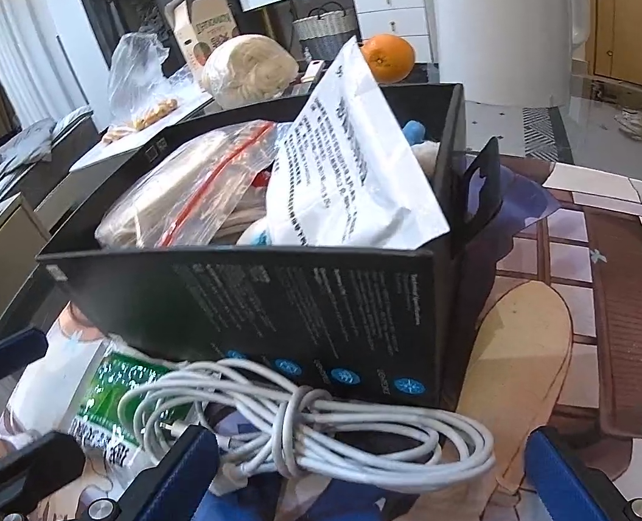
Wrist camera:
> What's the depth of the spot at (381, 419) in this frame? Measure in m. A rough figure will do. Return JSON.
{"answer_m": 0.11}
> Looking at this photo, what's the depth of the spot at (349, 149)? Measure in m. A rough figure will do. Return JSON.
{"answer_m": 0.10}
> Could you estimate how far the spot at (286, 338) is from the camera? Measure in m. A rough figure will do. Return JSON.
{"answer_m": 0.11}
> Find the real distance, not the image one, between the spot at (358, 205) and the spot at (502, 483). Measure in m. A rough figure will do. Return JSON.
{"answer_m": 0.10}
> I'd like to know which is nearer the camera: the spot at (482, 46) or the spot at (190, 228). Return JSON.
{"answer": "spot at (190, 228)"}
